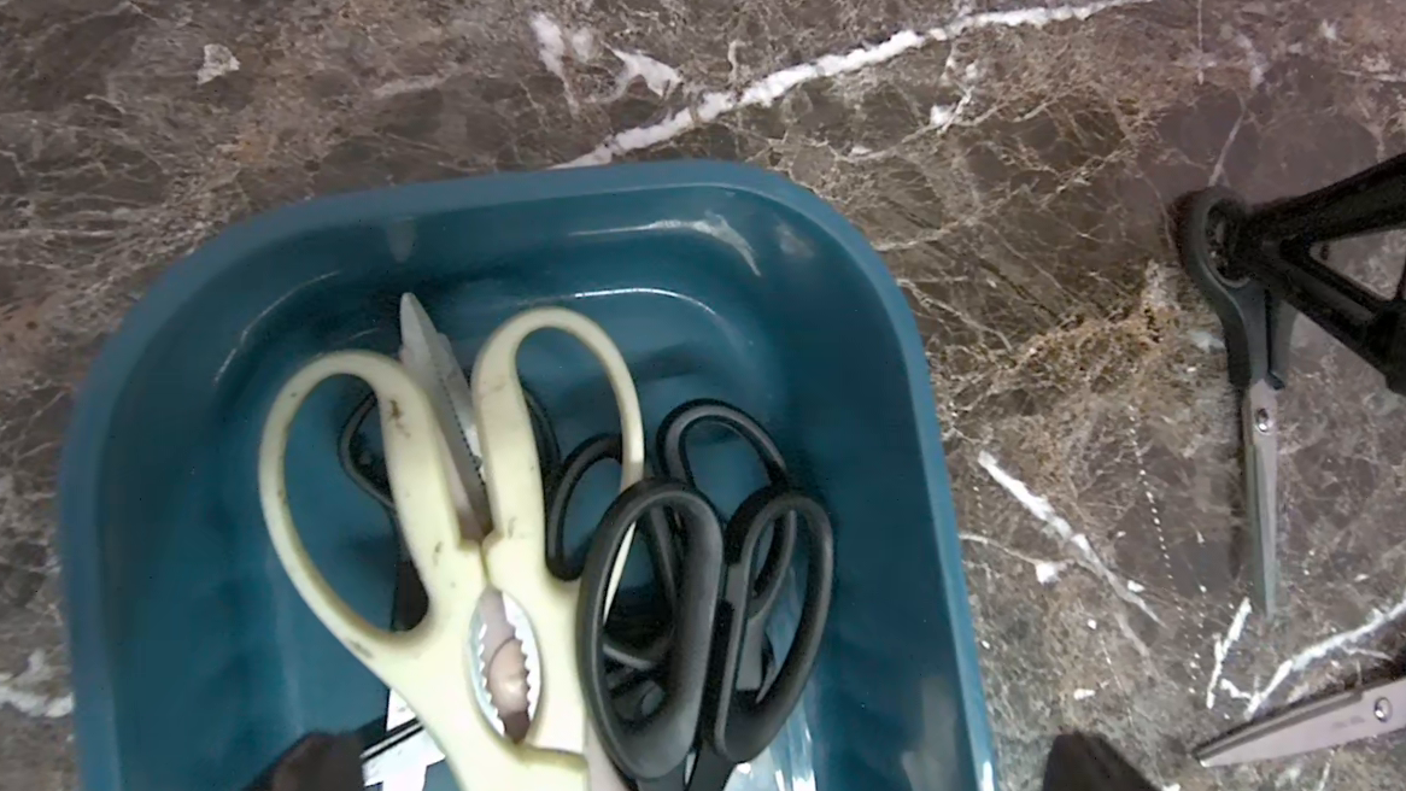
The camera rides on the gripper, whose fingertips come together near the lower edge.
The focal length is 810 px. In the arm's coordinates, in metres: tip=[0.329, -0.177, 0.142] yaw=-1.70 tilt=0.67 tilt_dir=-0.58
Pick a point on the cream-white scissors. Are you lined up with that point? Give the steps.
Cream-white scissors: pixel (496, 699)
Where the gripper would land if lowered vertically: (565, 608)
Offset right in the image ≈ -0.015 m
Offset up in the image ≈ -0.019 m
Image right, in the arm's axes = (cos(yaw), sin(yaw)) = (cos(-1.70), sin(-1.70)) = (-0.129, -0.992)
Image up, in the arm's axes = (-sin(yaw), cos(yaw)) = (0.992, -0.129)
Move = offset right × image right + offset up × image up = -0.015 × (-0.129, -0.992) + (-0.019) × (0.992, -0.129) = (-0.017, 0.017) m
New position = tip + move = (0.329, -0.177) + (-0.017, 0.017) = (0.312, -0.160) m
Distance to move = √((-0.017)² + 0.017²) = 0.024 m
Lined up (within 0.02 m)? 0.024 ≥ 0.02, so no
